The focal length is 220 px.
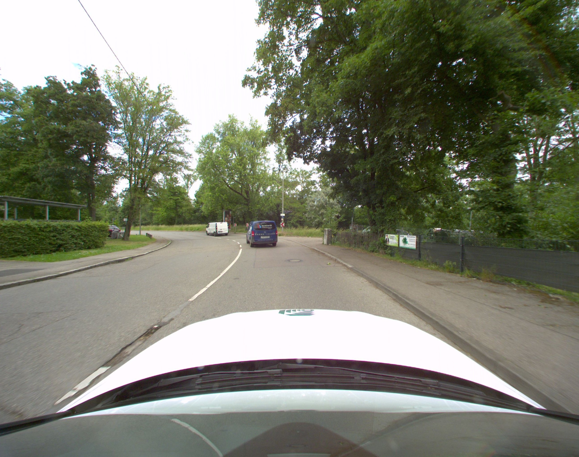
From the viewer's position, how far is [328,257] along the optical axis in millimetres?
9616

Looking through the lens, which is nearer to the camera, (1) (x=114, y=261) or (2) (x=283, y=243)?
(1) (x=114, y=261)

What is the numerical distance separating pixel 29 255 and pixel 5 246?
1.06 metres

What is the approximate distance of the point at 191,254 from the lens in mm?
12729

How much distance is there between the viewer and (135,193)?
20.1 metres

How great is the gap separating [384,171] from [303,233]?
16.8 metres

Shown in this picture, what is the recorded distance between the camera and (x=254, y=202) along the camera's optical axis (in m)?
38.2

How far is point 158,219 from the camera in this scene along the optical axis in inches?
2293

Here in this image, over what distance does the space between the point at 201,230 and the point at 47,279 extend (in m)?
39.3

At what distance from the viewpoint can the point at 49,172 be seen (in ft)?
63.1

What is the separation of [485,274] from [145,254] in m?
16.0

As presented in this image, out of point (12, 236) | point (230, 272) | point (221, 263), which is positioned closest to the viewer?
point (230, 272)

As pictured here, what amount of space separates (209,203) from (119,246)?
20460 mm

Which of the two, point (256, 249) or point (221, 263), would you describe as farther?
point (256, 249)

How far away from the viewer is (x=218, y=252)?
13.1 metres

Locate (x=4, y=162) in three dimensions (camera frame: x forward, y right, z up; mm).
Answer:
(18938, -25296, 5590)

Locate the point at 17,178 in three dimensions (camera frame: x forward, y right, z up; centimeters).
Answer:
(1881, -2392, 418)

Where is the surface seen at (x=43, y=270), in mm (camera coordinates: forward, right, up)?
(7553, -8706, -1498)

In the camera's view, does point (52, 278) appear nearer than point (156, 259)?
Yes

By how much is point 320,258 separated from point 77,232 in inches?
561

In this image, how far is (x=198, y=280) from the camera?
6.18 metres

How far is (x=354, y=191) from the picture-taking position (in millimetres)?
13184

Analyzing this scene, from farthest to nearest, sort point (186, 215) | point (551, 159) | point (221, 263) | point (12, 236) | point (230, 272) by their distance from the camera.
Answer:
point (186, 215) > point (551, 159) > point (12, 236) > point (221, 263) > point (230, 272)
